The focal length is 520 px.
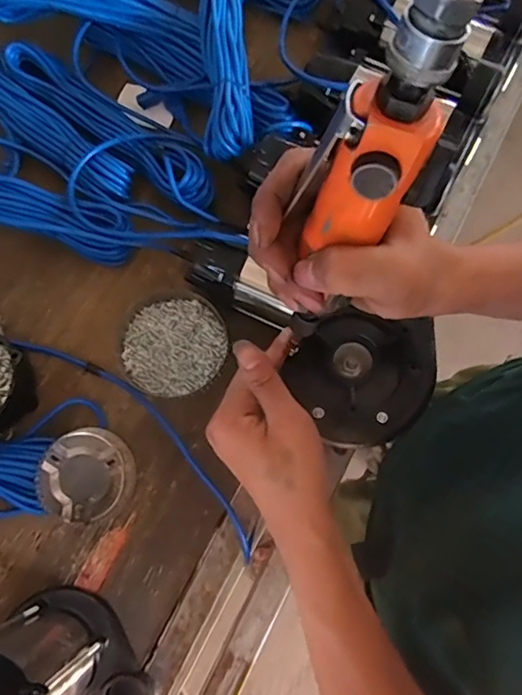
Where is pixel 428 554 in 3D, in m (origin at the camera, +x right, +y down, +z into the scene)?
(0.129, 0.159, 0.395)

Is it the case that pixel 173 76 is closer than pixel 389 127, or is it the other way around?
pixel 389 127

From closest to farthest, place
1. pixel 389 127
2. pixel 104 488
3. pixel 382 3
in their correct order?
1. pixel 389 127
2. pixel 104 488
3. pixel 382 3

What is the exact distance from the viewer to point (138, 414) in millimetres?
651

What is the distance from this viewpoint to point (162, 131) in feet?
2.310

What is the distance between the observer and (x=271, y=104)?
702mm

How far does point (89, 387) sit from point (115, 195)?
250 mm

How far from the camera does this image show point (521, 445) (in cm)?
32.8

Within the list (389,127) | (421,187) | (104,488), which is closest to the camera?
(389,127)

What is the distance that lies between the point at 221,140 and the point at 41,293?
308 mm

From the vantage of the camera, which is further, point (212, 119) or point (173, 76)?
point (173, 76)

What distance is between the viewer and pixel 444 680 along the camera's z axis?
39.4 centimetres

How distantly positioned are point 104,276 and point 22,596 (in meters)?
0.400

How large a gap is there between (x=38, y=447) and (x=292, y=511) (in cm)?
39.2

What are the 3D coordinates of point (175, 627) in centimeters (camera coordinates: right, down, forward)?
(-9.7, 31.8, 58.3)

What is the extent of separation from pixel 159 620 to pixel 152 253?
45.2 centimetres

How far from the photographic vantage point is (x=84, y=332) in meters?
0.677

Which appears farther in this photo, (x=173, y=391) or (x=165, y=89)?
(x=165, y=89)

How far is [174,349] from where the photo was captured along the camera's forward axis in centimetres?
64.7

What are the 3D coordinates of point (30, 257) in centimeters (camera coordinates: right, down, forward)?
(-31.0, -12.1, 70.1)

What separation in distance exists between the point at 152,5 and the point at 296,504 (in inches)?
27.20

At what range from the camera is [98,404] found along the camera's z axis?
653mm

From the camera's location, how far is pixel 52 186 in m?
0.732
